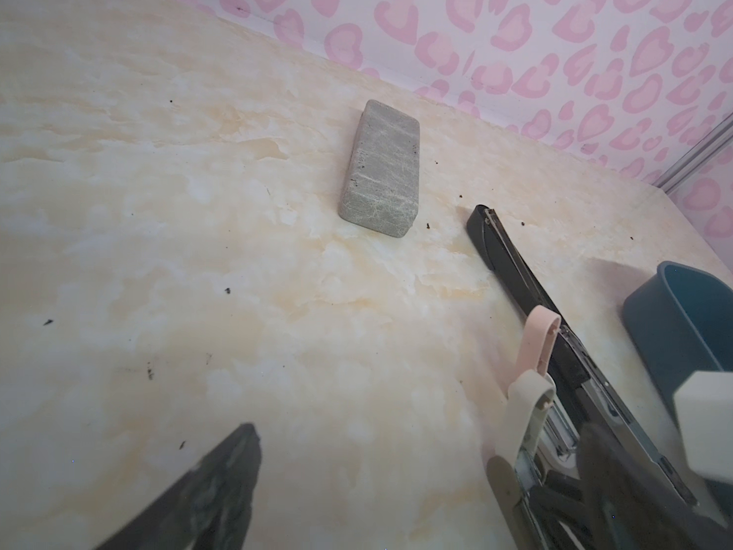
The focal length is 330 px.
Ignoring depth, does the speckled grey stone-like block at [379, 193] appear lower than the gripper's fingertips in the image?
No

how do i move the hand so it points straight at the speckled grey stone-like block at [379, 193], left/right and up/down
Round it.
Left: 1 inch, then up: 0 inches

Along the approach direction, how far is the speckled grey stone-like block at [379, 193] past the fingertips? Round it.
8 inches

